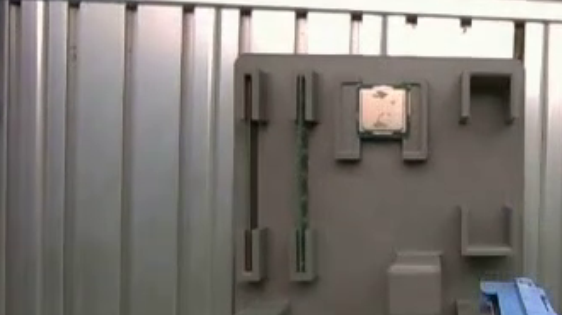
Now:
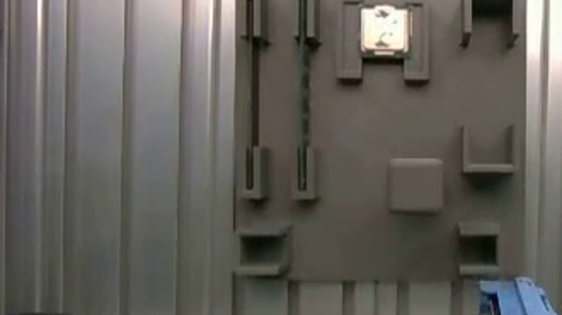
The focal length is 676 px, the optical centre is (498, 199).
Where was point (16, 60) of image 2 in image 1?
[15, 139]
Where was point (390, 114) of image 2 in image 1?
[389, 193]
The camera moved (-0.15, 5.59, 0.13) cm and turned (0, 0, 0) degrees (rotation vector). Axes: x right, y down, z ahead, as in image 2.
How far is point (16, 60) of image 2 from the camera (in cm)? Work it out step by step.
In image 1: (15, 139)
Lens distortion: too large to triangulate
Depth ≈ 47.2 cm
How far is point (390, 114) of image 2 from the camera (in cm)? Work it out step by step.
In image 1: (389, 193)
Lens distortion: small
Without the rotation = (389, 193) rotated by (0, 0, 0) degrees = (389, 193)
Shift in y = 193 - 114 = 79 px
Pixels from centre = 193 - 199 = -6 px
Depth = (focal length * move down - pixels from centre * move ahead) / shift = (676 * 5.59 - (-6) * 0.13) / 79 = (3778.84 - (-0.78)) / 79 = 3779.62 / 79 = 47.8 cm
